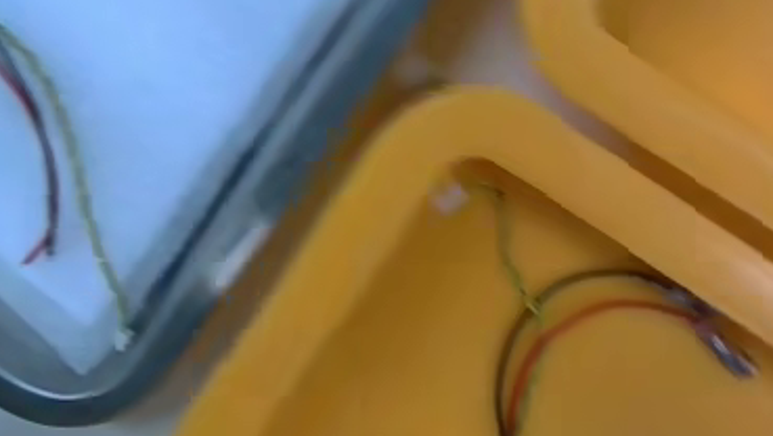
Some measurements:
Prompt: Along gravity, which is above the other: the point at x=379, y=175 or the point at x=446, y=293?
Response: The point at x=379, y=175 is higher.

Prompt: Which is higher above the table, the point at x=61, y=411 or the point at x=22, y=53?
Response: It's the point at x=61, y=411.

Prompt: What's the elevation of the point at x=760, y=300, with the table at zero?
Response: It's 63 mm up.

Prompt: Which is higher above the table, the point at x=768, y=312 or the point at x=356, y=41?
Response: The point at x=768, y=312 is higher.

